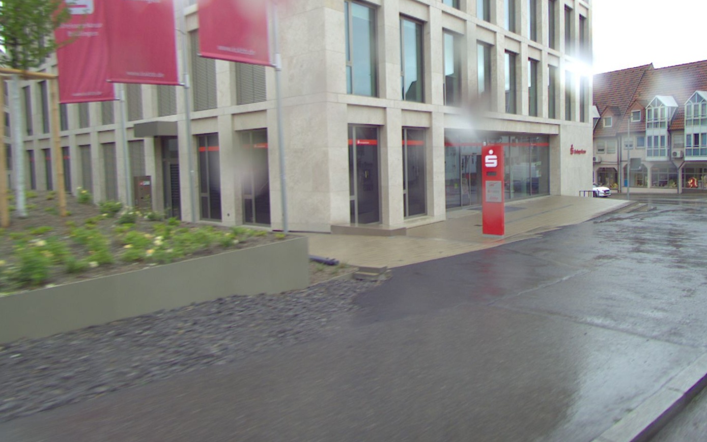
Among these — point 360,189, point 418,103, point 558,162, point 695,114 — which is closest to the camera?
point 360,189

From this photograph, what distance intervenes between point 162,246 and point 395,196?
11.8m

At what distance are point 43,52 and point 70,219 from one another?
2.41 meters

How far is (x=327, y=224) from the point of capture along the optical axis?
1483 centimetres

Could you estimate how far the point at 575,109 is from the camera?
30.5 m

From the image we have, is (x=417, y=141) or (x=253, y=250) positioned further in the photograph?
(x=417, y=141)

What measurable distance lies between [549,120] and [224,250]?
25.0 m

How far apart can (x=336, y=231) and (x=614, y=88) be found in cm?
5788

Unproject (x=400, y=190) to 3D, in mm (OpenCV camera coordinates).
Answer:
(1622, -1004, 17067)

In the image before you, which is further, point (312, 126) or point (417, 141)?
point (417, 141)

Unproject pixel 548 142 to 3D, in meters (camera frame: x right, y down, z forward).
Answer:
(11.43, -4.41, 28.90)

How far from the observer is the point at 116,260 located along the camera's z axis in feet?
17.1

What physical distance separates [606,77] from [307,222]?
197 feet

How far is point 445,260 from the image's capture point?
28.5ft

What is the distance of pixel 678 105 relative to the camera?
166 feet

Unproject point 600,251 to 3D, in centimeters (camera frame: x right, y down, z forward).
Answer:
(485, 58, 981)

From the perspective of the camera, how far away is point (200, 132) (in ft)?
62.9

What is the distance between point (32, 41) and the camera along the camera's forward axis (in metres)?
7.56

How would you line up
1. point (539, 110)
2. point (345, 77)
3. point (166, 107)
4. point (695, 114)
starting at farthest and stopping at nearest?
1. point (695, 114)
2. point (539, 110)
3. point (166, 107)
4. point (345, 77)

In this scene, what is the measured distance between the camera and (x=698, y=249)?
32.9 feet

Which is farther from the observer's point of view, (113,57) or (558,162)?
(558,162)

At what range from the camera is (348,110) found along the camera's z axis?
15.1 metres

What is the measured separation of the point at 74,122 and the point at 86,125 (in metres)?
1.11
